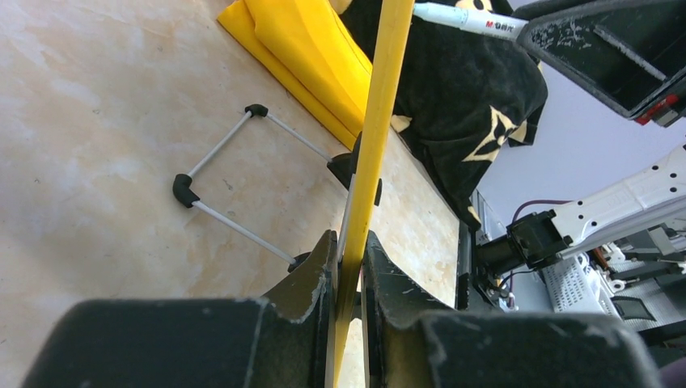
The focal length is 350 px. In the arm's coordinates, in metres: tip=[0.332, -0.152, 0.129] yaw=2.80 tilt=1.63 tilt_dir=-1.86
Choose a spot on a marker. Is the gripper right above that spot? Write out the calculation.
Marker: at (469, 17)
Where the gripper would land: (209, 329)
Gap right in the image ≈ 0.005 m
Gap up in the image ≈ 0.097 m
Image right, in the arm's axes = (cos(yaw), sin(yaw)) = (cos(2.80), sin(2.80)) = (-0.942, 0.335)
Image up, in the arm's axes = (-sin(yaw), cos(yaw)) = (-0.335, -0.942)
Move = gap right · image right + gap up · image up = 0.005 · (-0.942, 0.335) + 0.097 · (-0.335, -0.942) = (-0.037, -0.090) m
Goal = tip + move = (0.332, -0.152) + (-0.037, -0.090) = (0.295, -0.242) m
Distance to move = √((-0.037)² + (-0.090)²) = 0.097 m
Lined up (within 0.02 m)? 0.097 ≥ 0.02, so no
